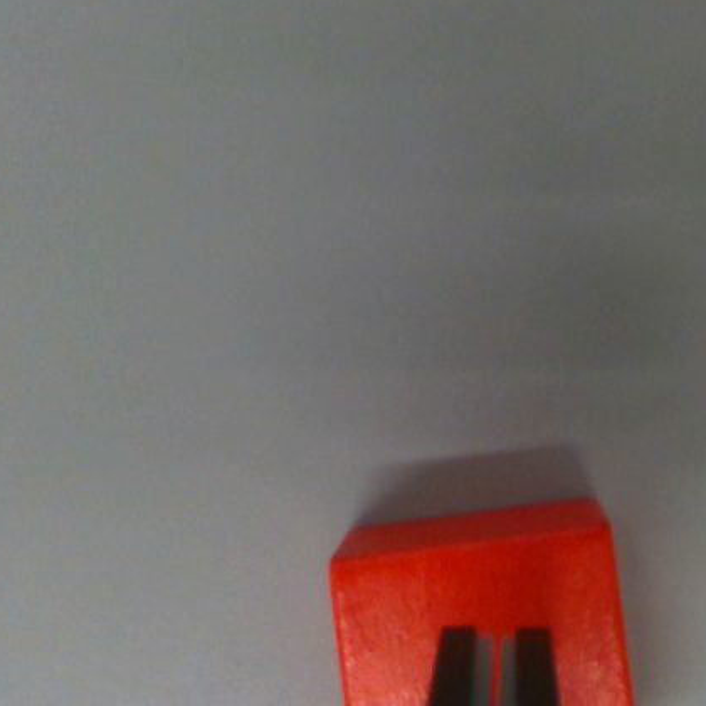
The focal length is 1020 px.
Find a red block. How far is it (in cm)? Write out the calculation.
Location: (510, 570)
Endpoints: (336, 636), (618, 600)
Size in the image = sqrt((618 - 336)^2 + (636 - 600)^2) = 284 px
True size ≈ 4.5 cm
Depth = focal length * true size / size in the image = 1020 * 4.5 / 284 = 16.2 cm
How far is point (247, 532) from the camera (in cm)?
18.0
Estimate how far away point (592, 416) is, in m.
0.180
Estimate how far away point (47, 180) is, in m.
0.176
